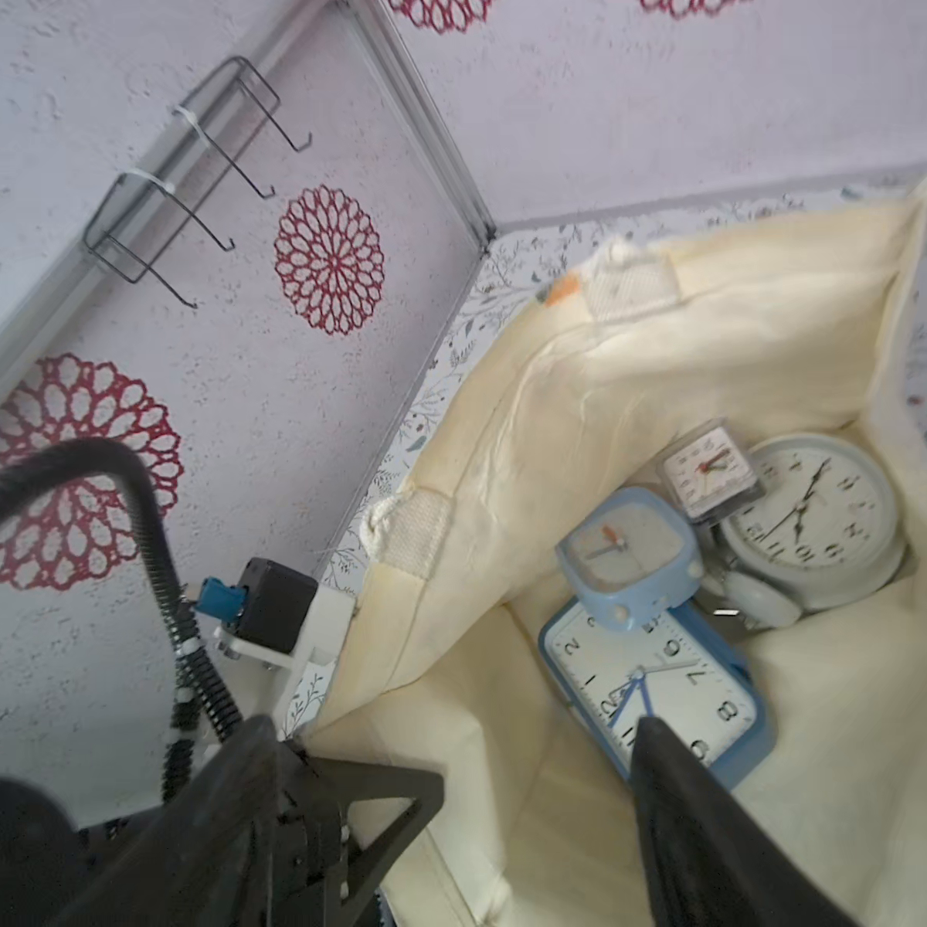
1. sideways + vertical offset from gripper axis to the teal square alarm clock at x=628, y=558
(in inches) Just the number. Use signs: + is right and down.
(4.9, 5.6)
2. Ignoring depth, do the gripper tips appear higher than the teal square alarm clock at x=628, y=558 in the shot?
no
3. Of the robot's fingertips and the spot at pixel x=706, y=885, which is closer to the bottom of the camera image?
the spot at pixel x=706, y=885
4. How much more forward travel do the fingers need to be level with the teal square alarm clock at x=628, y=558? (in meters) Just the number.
0.245
